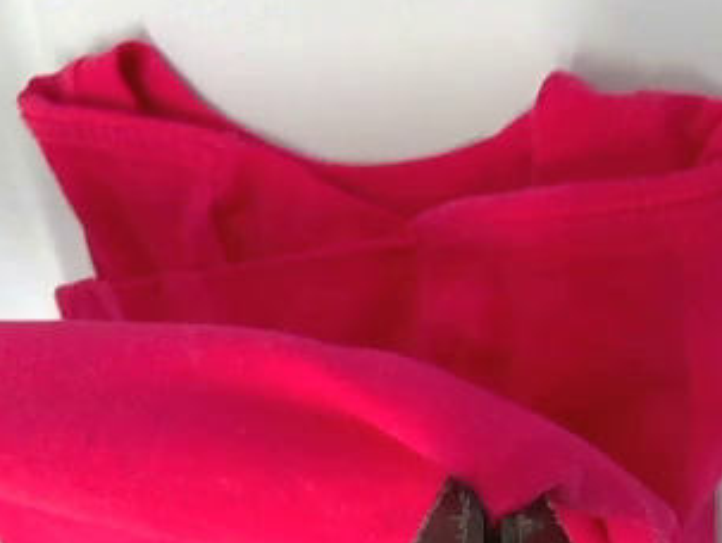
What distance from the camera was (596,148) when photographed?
0.193 m

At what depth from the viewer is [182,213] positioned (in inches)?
11.33

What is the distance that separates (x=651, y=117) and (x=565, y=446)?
0.251 feet

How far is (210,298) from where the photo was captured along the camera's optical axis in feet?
0.927

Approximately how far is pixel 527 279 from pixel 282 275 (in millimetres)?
83

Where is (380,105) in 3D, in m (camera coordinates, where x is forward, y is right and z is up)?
(0.242, 0.006, 0.042)

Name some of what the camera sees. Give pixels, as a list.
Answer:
- t-shirt [401,353]

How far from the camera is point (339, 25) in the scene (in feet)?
0.801

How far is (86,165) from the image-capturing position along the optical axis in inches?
11.99

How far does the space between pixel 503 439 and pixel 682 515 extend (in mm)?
73

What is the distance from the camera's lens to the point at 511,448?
0.138m

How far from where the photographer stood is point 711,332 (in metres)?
0.182

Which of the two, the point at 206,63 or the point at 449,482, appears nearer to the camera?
the point at 449,482

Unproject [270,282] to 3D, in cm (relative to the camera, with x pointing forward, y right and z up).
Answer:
(26.6, -2.4, -0.3)

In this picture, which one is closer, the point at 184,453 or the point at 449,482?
the point at 449,482

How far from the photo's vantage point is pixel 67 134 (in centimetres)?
30.3

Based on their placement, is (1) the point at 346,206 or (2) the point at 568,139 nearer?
(2) the point at 568,139
